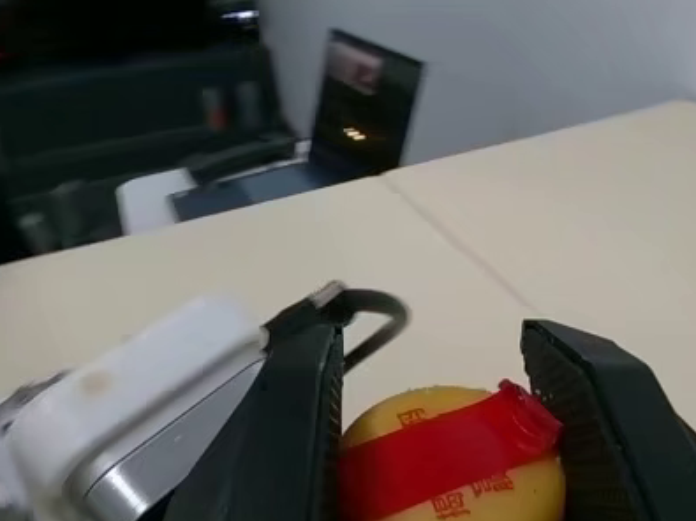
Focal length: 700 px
[INFO] the yellow cap near x=453, y=518 camera range (millimetres): 74
[INFO] the point at x=90, y=374 z-depth (millimetres): 148
[INFO] the point at x=411, y=85 range from camera (millimetres): 860
[INFO] the point at x=337, y=139 z distance from camera (millimetres): 1018
[INFO] far object the point at x=587, y=382 vs the point at x=108, y=368: point at x=108, y=368
[INFO] the point at x=402, y=205 camera range (millimetres): 635
[INFO] depth reading for the point at x=622, y=428 (millimetres): 70
